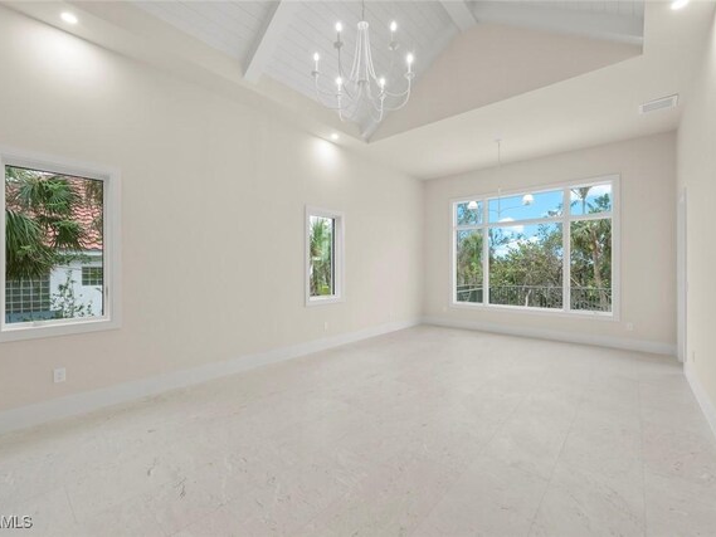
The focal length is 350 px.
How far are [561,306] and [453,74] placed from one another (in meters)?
4.27

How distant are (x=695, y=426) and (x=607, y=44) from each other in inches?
138

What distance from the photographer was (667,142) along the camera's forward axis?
202 inches

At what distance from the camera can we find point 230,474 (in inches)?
82.7

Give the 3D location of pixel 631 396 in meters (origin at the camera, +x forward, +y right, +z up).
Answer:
(3.46, 2.64, -1.24)

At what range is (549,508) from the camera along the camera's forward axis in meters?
1.84

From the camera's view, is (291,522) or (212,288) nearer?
(291,522)

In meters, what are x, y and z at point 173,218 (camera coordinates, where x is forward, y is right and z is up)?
(3.60, -1.95, 0.53)

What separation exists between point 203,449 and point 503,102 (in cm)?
466

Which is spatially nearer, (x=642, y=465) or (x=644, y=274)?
(x=642, y=465)

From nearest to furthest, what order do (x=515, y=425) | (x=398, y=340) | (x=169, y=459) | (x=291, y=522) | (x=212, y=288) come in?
(x=291, y=522) → (x=169, y=459) → (x=515, y=425) → (x=212, y=288) → (x=398, y=340)

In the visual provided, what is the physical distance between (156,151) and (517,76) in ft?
13.3

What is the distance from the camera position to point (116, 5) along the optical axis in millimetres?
2905

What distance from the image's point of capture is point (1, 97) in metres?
2.61

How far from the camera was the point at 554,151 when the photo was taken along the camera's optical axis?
596 cm

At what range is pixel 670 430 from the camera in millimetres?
2750

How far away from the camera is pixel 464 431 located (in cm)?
268

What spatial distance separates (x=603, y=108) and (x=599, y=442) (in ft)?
12.9

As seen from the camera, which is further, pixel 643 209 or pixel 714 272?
pixel 643 209

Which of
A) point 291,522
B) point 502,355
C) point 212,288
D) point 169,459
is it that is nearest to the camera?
point 291,522

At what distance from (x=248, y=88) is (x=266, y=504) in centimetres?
398

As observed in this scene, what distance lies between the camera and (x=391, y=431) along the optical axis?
267 centimetres

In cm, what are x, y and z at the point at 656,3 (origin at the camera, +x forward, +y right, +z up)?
(274, 228, 204)
